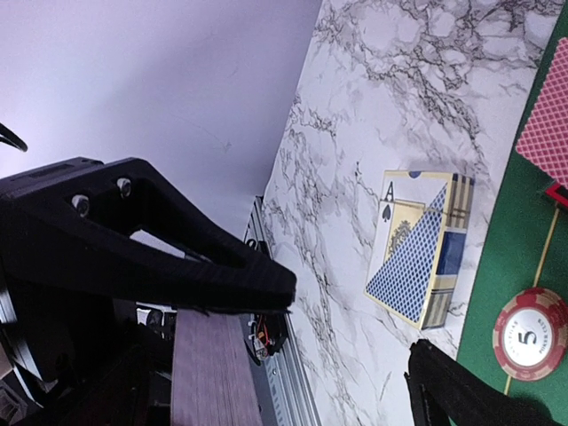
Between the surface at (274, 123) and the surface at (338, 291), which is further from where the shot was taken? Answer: surface at (274, 123)
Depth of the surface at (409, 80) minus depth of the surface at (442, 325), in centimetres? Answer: 5.4
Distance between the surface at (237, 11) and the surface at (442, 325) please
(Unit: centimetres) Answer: 48.8
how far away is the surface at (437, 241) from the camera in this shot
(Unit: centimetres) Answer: 15.1
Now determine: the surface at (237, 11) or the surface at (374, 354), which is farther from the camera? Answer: surface at (237, 11)
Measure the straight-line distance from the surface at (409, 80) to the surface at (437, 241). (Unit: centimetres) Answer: 13.4
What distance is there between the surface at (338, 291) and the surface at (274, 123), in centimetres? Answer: 35.9
